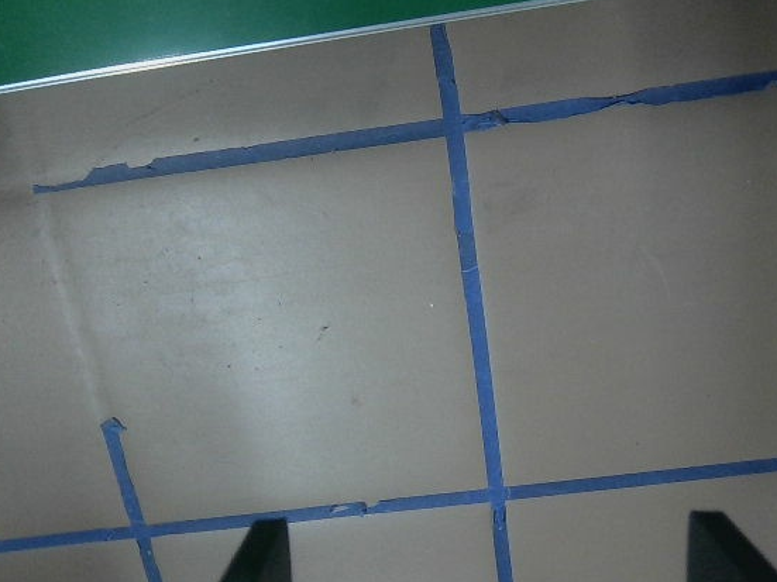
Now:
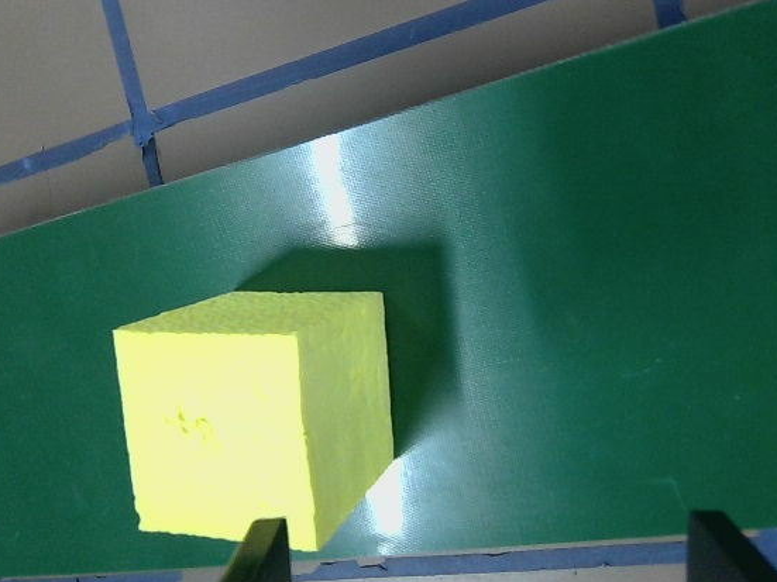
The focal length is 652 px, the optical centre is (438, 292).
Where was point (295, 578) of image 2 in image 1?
[71, 191]
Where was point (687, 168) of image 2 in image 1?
out of view
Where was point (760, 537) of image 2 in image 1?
[446, 125]
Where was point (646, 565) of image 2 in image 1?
[366, 155]
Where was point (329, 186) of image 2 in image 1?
out of view
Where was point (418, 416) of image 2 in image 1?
out of view
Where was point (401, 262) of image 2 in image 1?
out of view
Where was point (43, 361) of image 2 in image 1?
out of view
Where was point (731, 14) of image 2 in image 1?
out of view
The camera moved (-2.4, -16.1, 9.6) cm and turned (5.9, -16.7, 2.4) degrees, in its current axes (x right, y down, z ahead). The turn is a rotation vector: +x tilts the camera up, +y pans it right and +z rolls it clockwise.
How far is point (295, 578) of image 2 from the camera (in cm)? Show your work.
Match in image 1: (71, 191)
Lens distortion: small
Corrected for the turn = (71, 191) rotated by (-5.9, 16.7, -2.4) degrees = (291, 276)
Disparity in y = 276 - 578 = -302 px
Pixels from centre = 276 - 292 = -16 px
Depth = (focal length * move down - pixels from centre * move ahead) / disparity = (652 * (-16.1) - (-16) * 9.6) / (-302) = (-10497.2 - (-153.6)) / (-302) = -10343.6 / (-302) = 34.3 cm
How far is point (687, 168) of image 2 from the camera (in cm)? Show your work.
Match in image 1: out of view, so can't triangulate
Estimated depth ≈ 18.6 cm
